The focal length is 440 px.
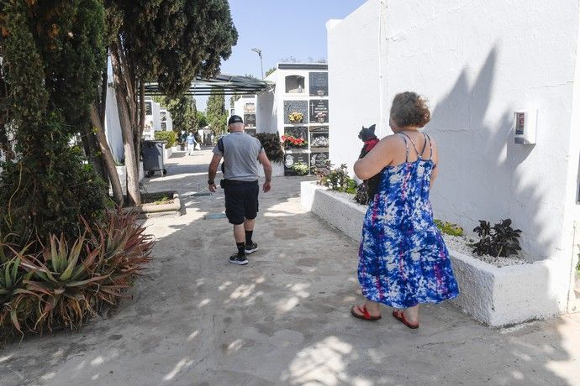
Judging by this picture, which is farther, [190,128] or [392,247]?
[190,128]

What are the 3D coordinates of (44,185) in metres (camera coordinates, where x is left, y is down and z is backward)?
(1.94, -0.06, -3.45)

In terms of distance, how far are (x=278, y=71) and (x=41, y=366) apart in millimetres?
11172

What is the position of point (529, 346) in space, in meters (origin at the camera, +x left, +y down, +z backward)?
(-1.59, 1.02, -2.90)

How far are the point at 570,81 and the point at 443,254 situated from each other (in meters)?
1.49

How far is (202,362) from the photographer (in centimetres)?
288

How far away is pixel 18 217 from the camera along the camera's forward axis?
3479 mm

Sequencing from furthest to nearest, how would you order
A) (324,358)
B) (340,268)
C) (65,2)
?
(340,268) > (65,2) > (324,358)

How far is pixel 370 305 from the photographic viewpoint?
11.0 ft

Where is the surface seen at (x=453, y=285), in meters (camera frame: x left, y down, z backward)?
(-1.19, 0.68, -3.18)

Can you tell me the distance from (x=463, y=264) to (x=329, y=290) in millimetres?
1219

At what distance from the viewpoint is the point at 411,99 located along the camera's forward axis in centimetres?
297

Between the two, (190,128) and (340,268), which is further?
(190,128)

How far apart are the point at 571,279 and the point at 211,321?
275cm

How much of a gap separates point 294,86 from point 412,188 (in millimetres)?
10635

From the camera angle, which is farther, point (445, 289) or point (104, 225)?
point (104, 225)

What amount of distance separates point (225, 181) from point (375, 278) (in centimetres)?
226

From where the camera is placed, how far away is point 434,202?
16.1 ft

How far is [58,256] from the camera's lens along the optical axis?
3283 mm

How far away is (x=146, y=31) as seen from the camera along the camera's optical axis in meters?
7.12

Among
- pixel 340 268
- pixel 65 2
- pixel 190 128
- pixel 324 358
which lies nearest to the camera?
pixel 324 358

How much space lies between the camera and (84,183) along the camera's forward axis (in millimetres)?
3760

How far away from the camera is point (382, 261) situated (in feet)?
10.2
